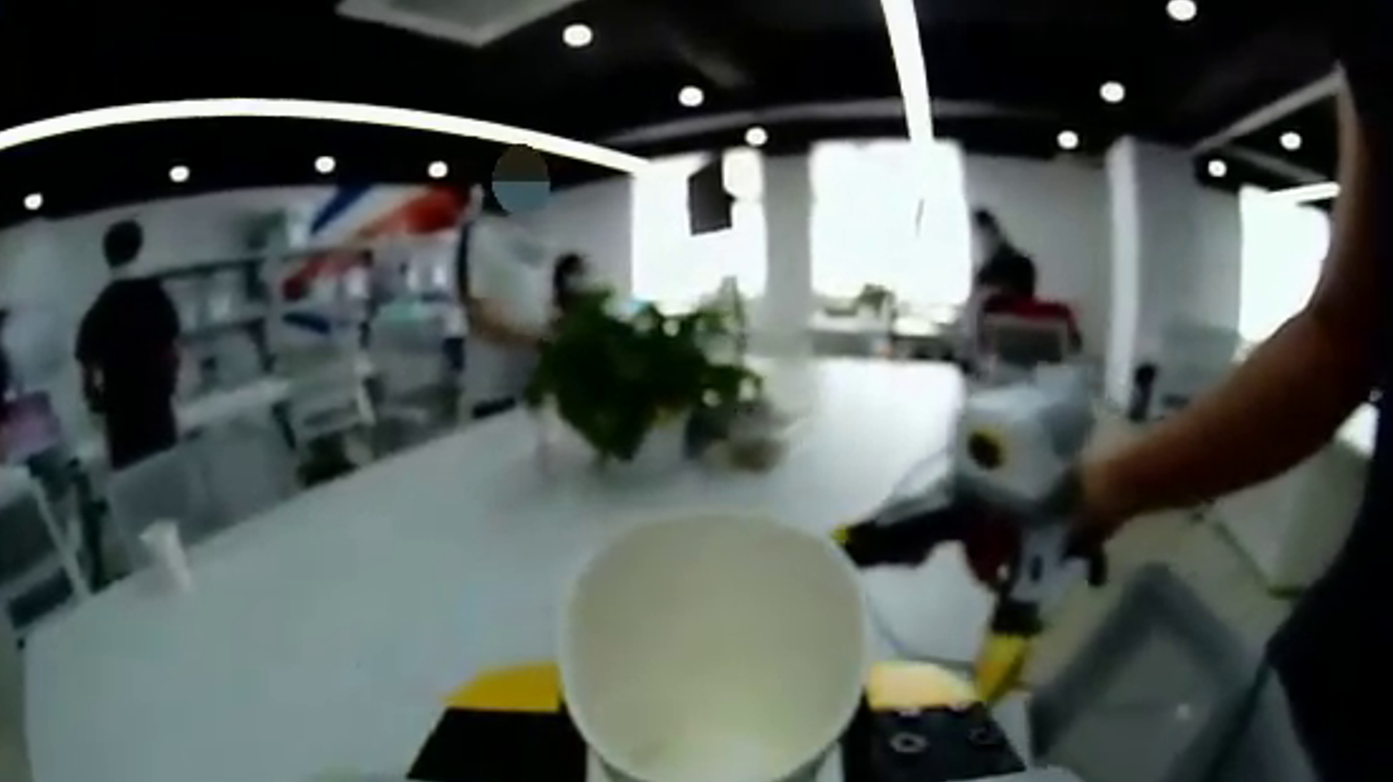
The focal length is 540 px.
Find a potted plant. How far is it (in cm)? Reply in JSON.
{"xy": [634, 374], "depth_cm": 76.9}
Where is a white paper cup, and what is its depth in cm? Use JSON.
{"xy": [712, 647], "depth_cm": 11.4}
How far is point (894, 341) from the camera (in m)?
3.109
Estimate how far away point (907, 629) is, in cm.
48.1
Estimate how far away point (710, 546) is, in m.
0.118
